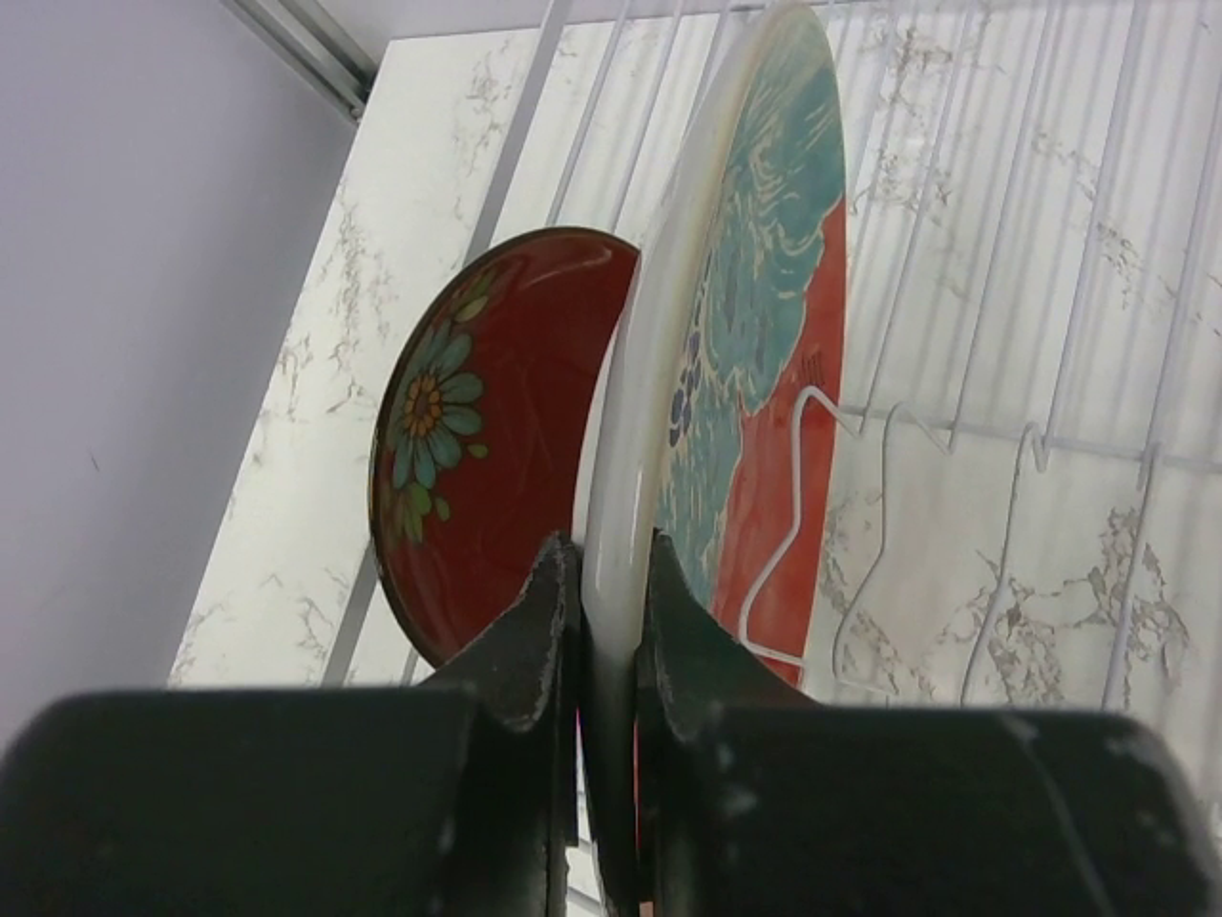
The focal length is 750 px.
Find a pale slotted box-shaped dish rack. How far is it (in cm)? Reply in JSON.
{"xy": [1024, 505], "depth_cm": 27.3}
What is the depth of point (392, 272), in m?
0.423
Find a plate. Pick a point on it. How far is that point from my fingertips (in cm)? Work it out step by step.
Where the fingertips would meet: pixel (613, 554), depth ≈ 14.9 cm
Plate: pixel (485, 405), depth ≈ 23.0 cm
Forward = object depth − fingertip depth = 23.0 − 14.9 = 8.1 cm
Right of the fingertips ≈ -4.0 cm
Down from the fingertips ≈ -3.5 cm
Straight-line distance = √(forward² + right² + down²) = √(8.1² + (-4.0)² + (-3.5)²) = 9.7 cm
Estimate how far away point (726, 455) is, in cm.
20.3
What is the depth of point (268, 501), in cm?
41.7
